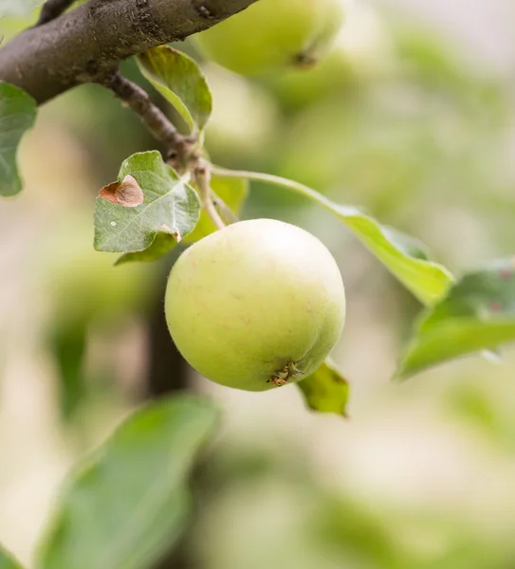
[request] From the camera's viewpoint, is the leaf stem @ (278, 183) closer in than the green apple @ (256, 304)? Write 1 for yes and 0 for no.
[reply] 0
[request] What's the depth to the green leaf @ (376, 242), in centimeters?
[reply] 43.8cm from the camera.
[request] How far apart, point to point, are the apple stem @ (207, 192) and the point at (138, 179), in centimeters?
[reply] ~4.4cm
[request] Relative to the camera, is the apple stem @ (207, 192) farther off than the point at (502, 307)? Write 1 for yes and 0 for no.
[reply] 0
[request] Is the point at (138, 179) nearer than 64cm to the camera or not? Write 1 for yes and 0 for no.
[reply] 1
